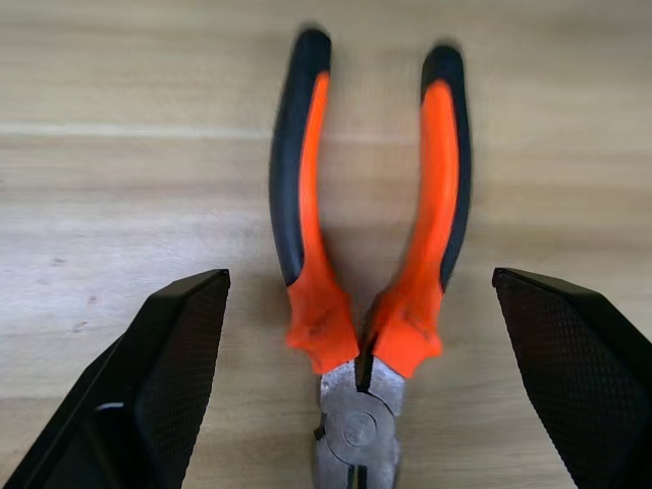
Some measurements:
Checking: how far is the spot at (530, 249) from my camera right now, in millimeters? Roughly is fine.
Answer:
135 millimeters.
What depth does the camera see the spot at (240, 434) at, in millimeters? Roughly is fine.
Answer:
115 millimeters.
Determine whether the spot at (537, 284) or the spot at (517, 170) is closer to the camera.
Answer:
The spot at (537, 284).
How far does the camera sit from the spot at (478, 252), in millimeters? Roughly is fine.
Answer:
132 millimeters.
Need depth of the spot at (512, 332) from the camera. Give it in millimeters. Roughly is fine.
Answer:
94 millimeters.
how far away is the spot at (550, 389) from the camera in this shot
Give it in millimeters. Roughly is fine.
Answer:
77 millimeters.
